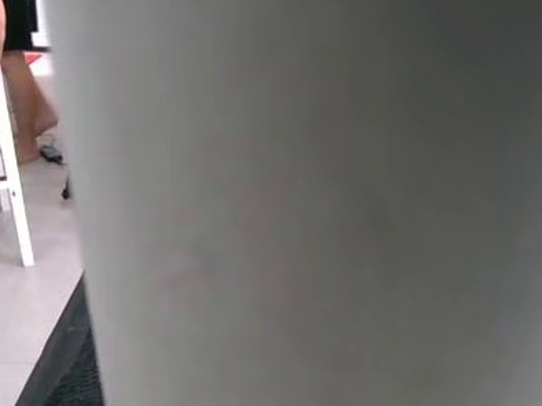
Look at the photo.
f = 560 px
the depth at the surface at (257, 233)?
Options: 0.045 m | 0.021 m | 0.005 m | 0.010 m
0.045 m

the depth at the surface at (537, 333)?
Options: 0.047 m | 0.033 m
0.047 m

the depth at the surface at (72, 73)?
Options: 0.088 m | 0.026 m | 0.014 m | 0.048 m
0.048 m

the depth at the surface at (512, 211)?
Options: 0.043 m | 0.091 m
0.043 m

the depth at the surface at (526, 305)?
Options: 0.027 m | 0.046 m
0.046 m

